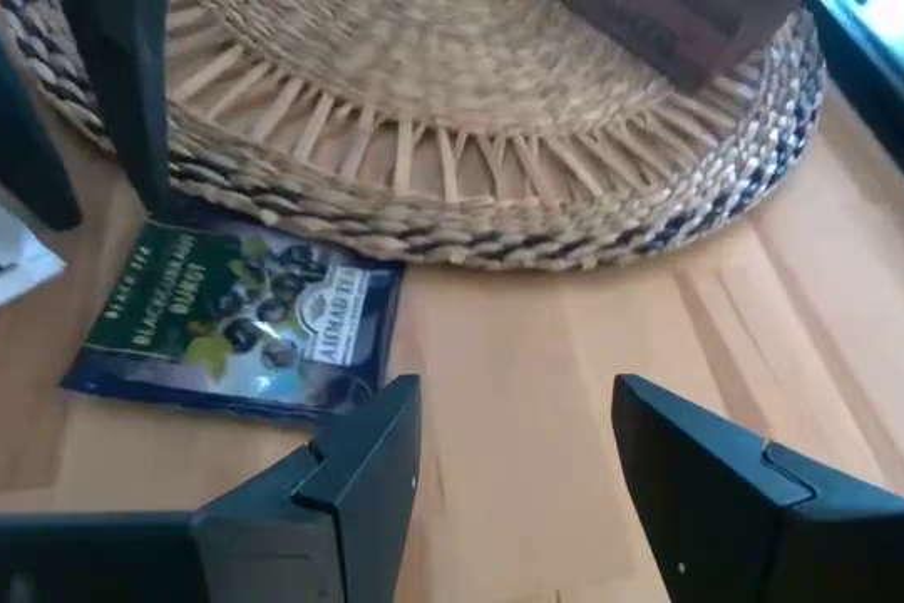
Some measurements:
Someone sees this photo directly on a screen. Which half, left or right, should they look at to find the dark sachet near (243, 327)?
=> Left
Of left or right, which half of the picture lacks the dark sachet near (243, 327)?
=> Right
